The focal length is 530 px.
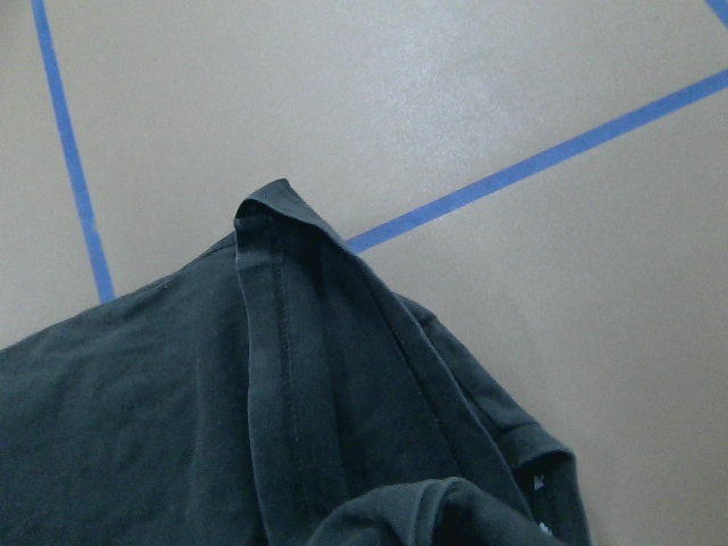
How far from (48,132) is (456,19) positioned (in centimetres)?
28.1

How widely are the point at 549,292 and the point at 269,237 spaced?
0.478 feet

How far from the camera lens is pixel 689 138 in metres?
0.28

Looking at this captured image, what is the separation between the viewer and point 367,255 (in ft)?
0.95

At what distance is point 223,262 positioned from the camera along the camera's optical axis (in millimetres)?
284

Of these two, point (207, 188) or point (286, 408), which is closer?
point (286, 408)

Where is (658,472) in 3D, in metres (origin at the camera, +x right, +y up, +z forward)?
(0.132, -0.091, 0.237)

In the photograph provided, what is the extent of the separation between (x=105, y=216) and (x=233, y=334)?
13.2 centimetres

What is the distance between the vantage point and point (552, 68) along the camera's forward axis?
0.31 metres

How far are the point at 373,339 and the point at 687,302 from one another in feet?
0.51

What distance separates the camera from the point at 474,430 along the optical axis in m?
0.24

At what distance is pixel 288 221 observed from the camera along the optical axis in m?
0.26

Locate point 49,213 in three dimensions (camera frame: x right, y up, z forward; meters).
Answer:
(-0.202, 0.037, 0.336)

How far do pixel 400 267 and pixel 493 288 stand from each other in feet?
0.16

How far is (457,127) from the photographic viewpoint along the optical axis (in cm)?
30.4

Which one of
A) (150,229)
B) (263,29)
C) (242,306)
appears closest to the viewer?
(242,306)

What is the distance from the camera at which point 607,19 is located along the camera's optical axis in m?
0.31

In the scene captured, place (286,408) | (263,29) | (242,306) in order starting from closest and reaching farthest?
(286,408), (242,306), (263,29)

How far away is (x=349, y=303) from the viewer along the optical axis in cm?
26.3

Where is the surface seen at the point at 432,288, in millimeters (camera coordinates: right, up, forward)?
(36, -9, 278)

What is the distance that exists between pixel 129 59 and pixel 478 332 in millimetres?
299

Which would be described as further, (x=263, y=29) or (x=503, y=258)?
(x=263, y=29)
